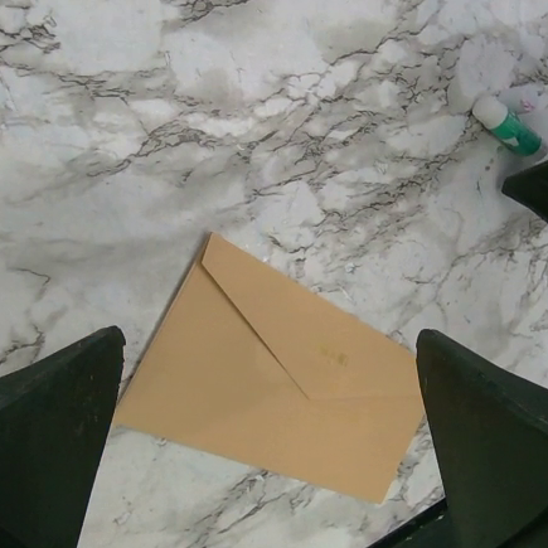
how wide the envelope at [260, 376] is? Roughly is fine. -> 11cm
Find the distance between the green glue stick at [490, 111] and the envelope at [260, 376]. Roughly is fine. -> 25cm
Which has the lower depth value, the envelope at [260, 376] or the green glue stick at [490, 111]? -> the envelope
